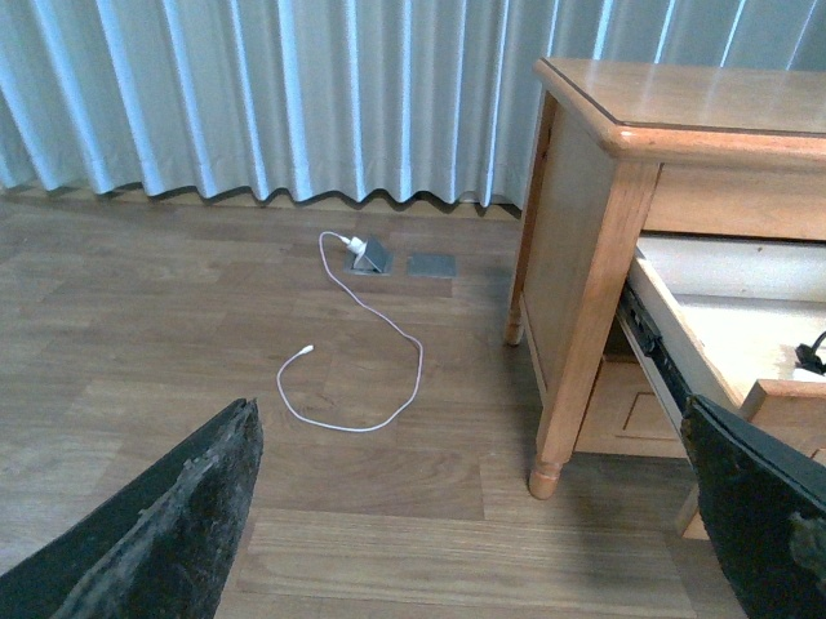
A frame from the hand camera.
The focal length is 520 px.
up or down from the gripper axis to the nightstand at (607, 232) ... down
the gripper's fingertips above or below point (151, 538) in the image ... above
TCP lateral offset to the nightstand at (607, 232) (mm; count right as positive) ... 169
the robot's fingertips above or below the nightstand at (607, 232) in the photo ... below
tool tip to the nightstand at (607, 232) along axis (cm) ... 36.6
